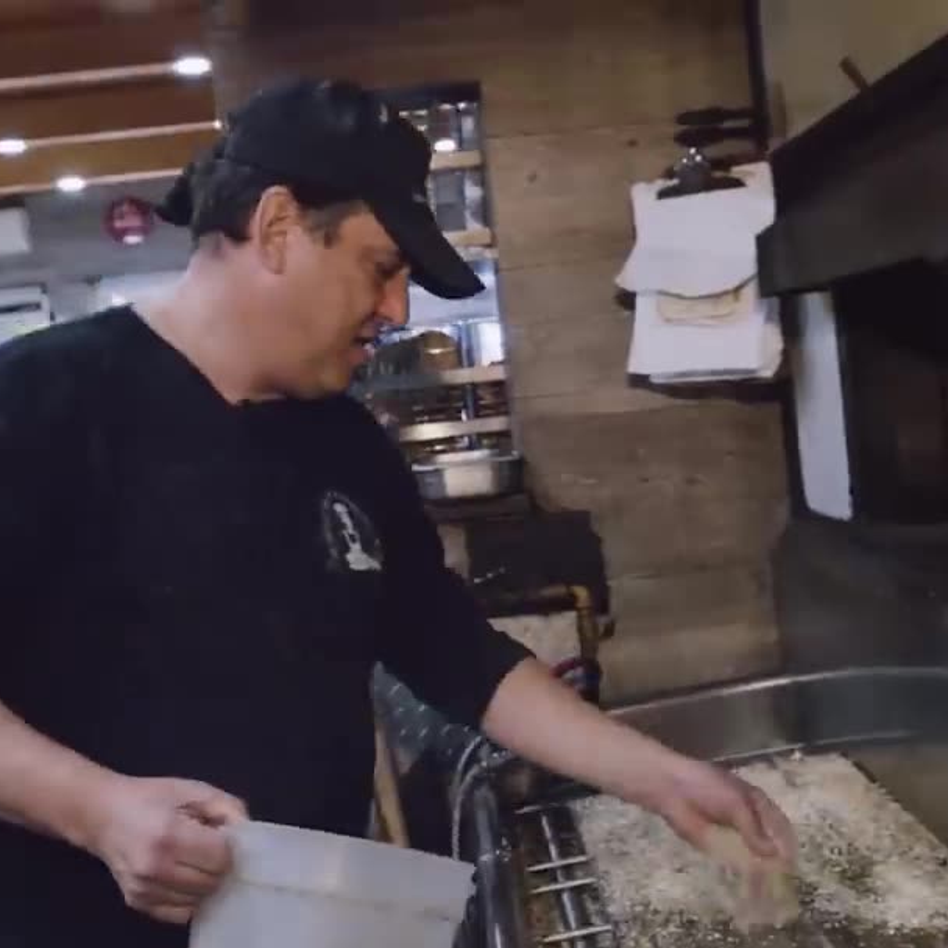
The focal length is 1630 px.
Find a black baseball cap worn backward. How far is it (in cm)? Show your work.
Location: (345, 166)
Edge pixels: (240, 106), (481, 278)
Span in the image = sqrt((481 - 240)^2 + (278 - 106)^2) = 296 px
Real span ≈ 26.3 cm
Distance = focal length * real span / span in the image = 1630 * 26.3 / 296 = 144.8 cm
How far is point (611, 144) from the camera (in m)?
2.90
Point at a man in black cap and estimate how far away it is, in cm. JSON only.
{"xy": [189, 610], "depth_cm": 145.9}
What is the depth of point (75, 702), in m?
1.44
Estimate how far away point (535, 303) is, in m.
2.94
